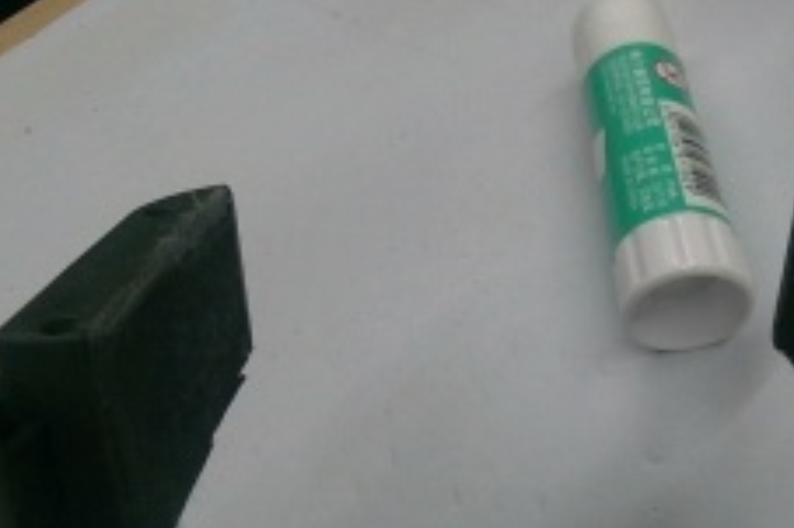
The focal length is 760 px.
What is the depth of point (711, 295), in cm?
14.2
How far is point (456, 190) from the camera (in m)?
0.205
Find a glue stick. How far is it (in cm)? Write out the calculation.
Pixel: (659, 162)
Opposite edges: (600, 179), (707, 161)
Size in the image = √((707 − 600)² + (179 − 161)²) = 109 px
Physical size ≈ 2.2 cm
Depth = focal length × physical size ÷ size in the image = 760 × 2.2 ÷ 109 = 15.3 cm
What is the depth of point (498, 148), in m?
0.211
